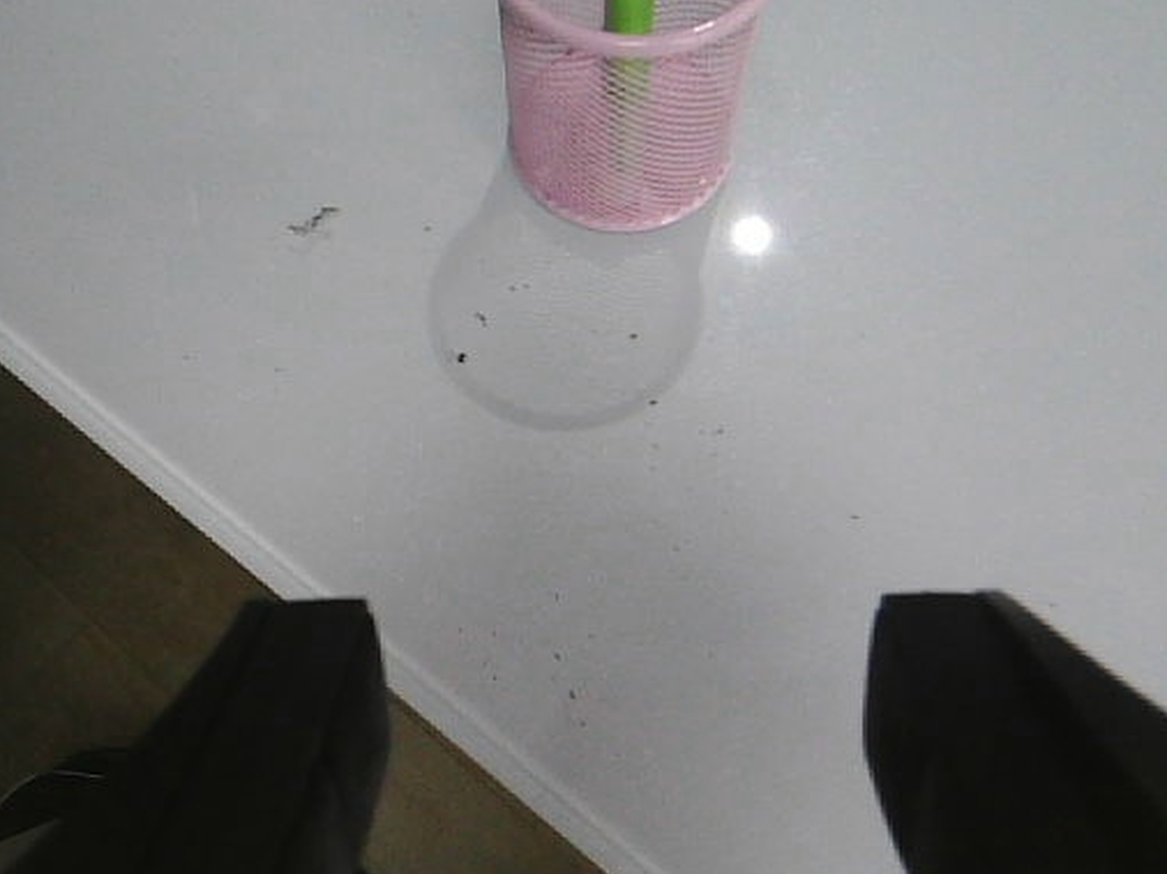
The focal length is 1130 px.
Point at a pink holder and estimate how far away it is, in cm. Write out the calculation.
Pixel: (619, 116)
Edges: (503, 40), (750, 40)
Span in the image = 750 - 503 = 247 px
Actual span ~ 7.1 cm
Depth = focal length * actual span / span in the image = 1130 * 7.1 / 247 = 32.5 cm
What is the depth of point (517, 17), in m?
0.311
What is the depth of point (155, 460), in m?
0.358
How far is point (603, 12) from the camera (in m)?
0.388
